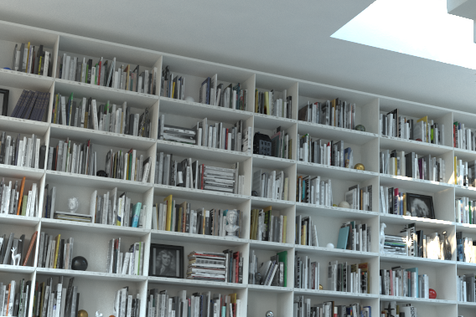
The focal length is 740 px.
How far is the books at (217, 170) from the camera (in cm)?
635.6
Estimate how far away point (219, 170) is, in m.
6.34
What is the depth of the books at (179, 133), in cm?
627.0
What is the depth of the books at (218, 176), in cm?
634.1
